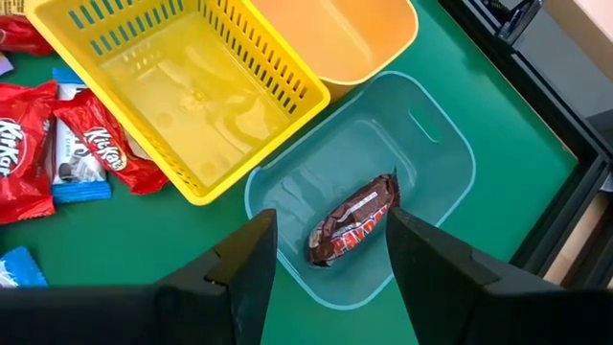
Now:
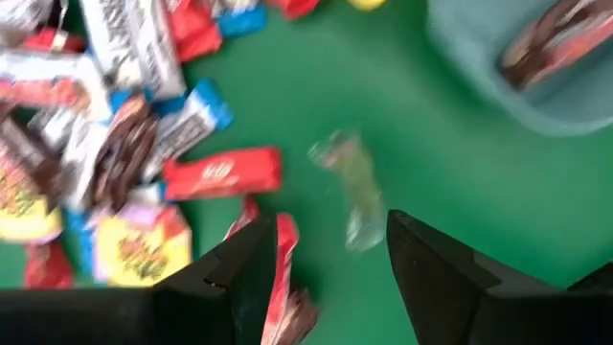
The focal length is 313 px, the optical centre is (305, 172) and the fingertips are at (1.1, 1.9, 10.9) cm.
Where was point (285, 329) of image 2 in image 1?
out of view
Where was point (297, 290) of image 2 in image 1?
out of view
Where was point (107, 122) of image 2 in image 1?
out of view
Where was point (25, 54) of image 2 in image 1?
out of view
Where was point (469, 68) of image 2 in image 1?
[281, 258]
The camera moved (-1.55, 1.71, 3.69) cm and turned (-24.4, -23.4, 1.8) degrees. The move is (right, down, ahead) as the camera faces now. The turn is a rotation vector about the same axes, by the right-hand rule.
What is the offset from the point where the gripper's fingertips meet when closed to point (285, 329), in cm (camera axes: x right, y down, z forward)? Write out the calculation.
In image 1: out of view, so can't triangulate
Depth by eye ≈ 21.9 cm
Right of the camera = (x − centre x) × depth ÷ focal length = (285 − 305) × 21.9 ÷ 313 = -1.4 cm
Down from the camera = (y − centre y) × depth ÷ focal length = (329 − 172) × 21.9 ÷ 313 = 11.0 cm
Offset = (right, down, depth) − fingertips = (-1.4, 11.0, 21.9) − (1.1, 1.9, 10.9) = (-2.5, 9.1, 11.0) cm
Would the fingertips close on that exact spot? no
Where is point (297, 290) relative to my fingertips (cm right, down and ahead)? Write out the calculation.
In image 1: out of view, so can't triangulate
Depth by eye ≈ 22.6 cm
Right of the camera = (x − centre x) × depth ÷ focal length = (297 − 305) × 22.6 ÷ 313 = -0.6 cm
Down from the camera = (y − centre y) × depth ÷ focal length = (290 − 172) × 22.6 ÷ 313 = 8.5 cm
Offset = (right, down, depth) − fingertips = (-0.6, 8.5, 22.6) − (1.1, 1.9, 10.9) = (-1.7, 6.6, 11.7) cm
Would the fingertips close on that exact spot? no
